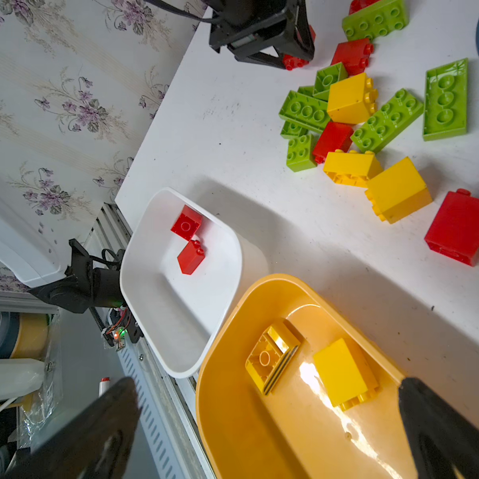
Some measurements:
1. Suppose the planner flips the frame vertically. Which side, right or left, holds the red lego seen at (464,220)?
right
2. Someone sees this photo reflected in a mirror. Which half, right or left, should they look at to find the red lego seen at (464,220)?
left
